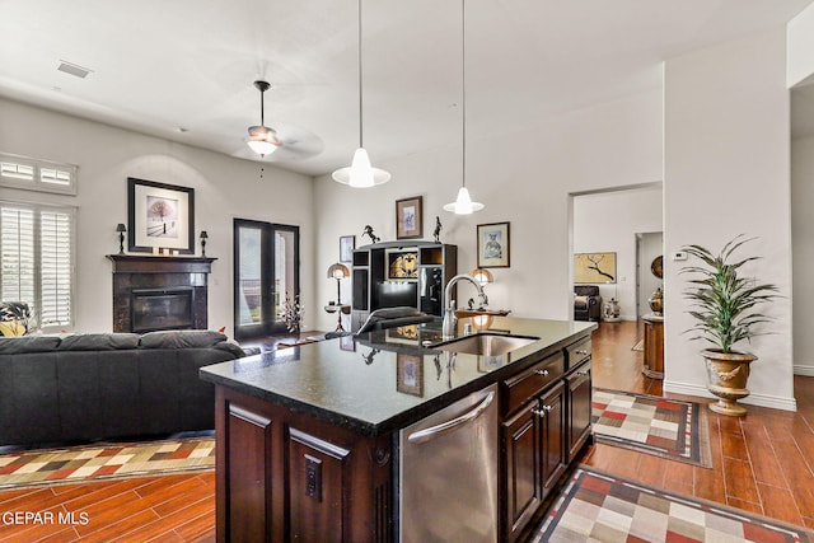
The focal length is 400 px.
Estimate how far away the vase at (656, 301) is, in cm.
519.9
